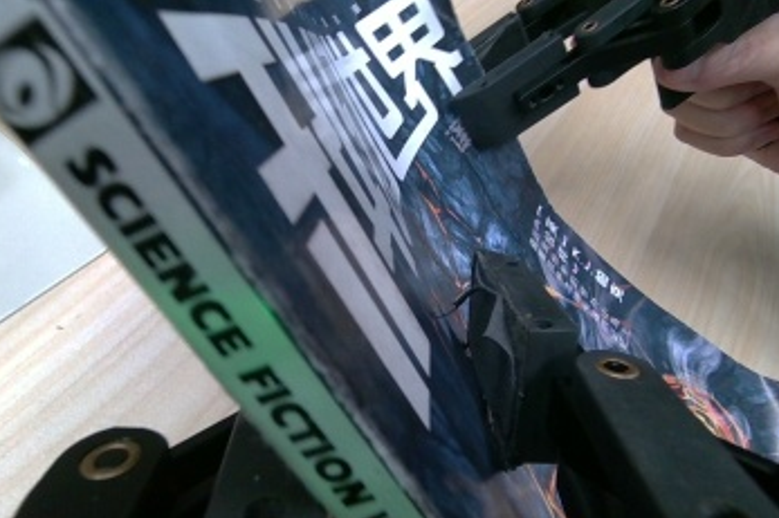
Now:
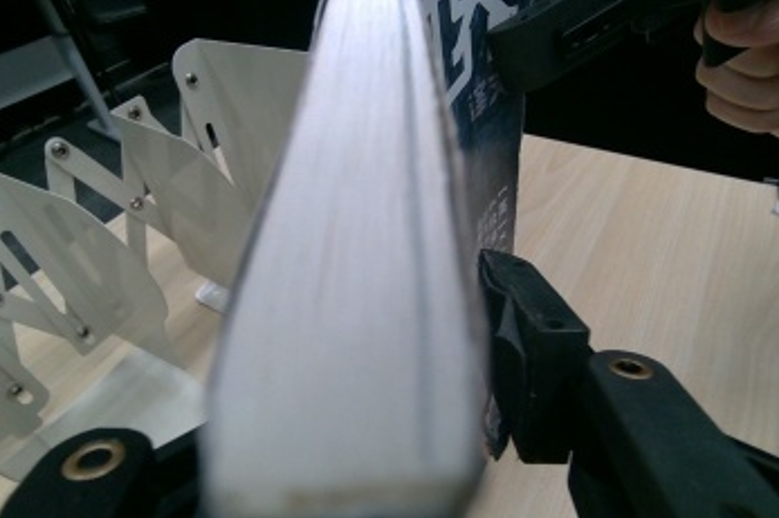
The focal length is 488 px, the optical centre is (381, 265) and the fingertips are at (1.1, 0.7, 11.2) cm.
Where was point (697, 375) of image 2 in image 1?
[654, 257]
